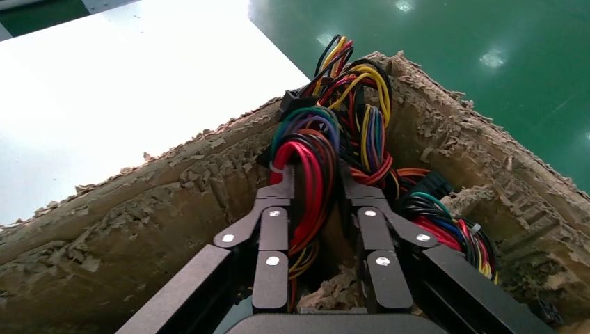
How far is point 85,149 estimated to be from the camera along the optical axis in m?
0.503

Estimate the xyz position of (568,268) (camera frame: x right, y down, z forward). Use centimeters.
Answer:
(14.4, 5.2, 15.9)

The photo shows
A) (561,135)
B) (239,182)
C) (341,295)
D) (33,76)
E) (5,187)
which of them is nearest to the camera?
(341,295)

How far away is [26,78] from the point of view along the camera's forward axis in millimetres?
602

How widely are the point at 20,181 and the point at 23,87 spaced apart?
0.770 ft

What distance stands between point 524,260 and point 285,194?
0.155 m

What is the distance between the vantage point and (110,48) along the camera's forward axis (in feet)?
2.115

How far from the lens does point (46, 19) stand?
171.8 cm

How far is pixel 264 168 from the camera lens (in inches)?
7.93

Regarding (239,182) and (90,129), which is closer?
(239,182)

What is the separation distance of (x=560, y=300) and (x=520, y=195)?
62mm

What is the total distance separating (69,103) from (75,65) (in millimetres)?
112

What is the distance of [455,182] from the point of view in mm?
198

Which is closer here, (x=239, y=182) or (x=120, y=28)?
(x=239, y=182)

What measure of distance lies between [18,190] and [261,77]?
1.430 ft

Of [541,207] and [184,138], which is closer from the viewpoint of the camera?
[541,207]

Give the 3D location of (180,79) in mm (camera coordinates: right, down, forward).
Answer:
(-224, -175, 582)

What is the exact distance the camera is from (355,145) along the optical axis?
17.9 centimetres

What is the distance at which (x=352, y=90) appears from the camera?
0.172m

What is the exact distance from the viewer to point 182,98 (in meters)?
0.555

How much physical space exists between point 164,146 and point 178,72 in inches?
7.15

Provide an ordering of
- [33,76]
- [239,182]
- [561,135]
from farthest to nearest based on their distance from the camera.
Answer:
[561,135] → [33,76] → [239,182]

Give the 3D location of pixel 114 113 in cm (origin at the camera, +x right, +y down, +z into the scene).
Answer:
(-32.9, -10.2, 54.3)
